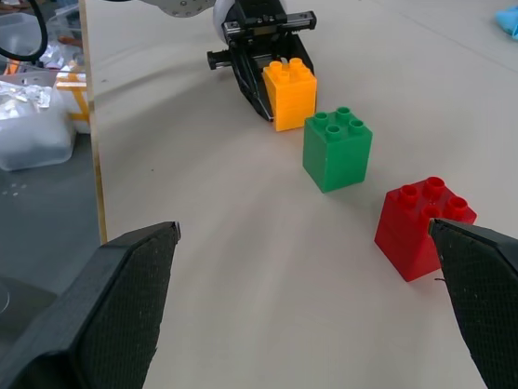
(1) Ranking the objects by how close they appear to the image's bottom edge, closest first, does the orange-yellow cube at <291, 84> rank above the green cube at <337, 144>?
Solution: no
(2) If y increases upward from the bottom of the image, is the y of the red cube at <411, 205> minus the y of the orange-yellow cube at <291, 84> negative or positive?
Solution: negative
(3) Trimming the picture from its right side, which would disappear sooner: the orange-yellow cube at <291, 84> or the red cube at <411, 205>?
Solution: the red cube
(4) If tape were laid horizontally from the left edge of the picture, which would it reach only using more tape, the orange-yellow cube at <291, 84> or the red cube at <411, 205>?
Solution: the red cube
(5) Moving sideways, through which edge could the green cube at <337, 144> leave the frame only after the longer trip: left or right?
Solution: left
